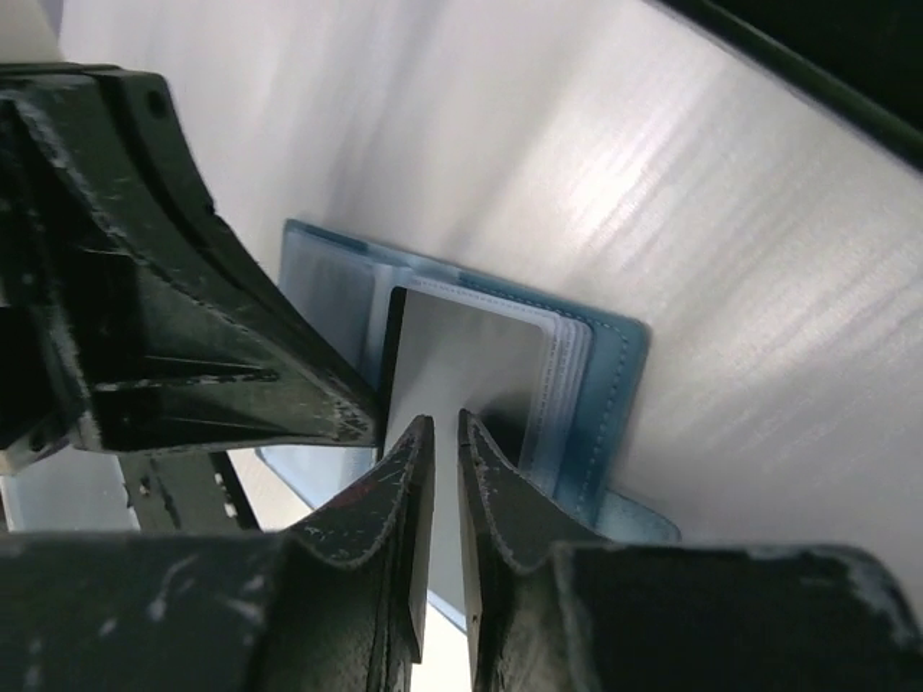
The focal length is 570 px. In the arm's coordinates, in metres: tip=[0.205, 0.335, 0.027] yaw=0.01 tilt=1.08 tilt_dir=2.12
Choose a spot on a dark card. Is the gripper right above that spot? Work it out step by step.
Dark card: pixel (476, 361)
Spot straight below the gripper: (484, 422)
Error right in the picture: about 0.000 m
Error up in the picture: about 0.017 m
Picture right, in the arm's axes = (cos(yaw), sin(yaw)) = (cos(0.01), sin(0.01)) = (1.000, 0.010)
Picture up, in the arm's axes = (-sin(yaw), cos(yaw)) = (-0.010, 1.000)
Move = error right * picture right + error up * picture up = 0.000 * (1.000, 0.010) + 0.017 * (-0.010, 1.000) = (0.000, 0.017) m
New position = tip + move = (0.205, 0.335) + (0.000, 0.017) = (0.205, 0.352) m
Distance to move = sqrt(0.000^2 + 0.017^2) = 0.017 m
Lined up (within 0.02 m)? 0.017 < 0.02, so yes
